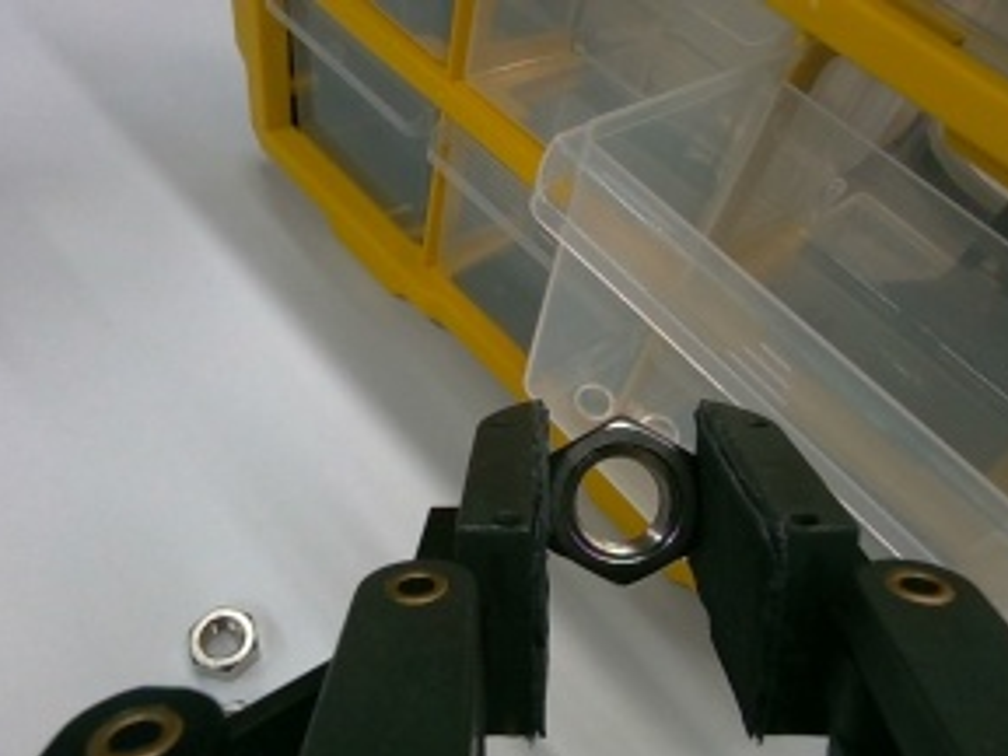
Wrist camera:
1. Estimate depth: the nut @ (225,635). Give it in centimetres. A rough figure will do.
26 centimetres
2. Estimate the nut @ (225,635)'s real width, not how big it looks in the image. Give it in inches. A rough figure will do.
1 inch
